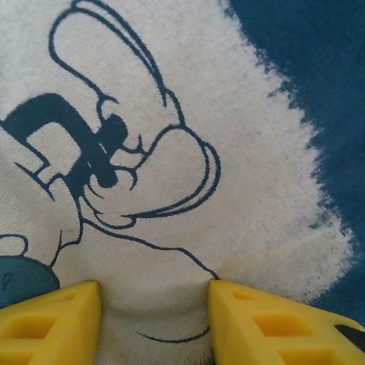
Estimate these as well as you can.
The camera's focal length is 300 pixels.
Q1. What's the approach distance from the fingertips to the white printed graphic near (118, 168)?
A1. 0.5 cm along the approach axis.

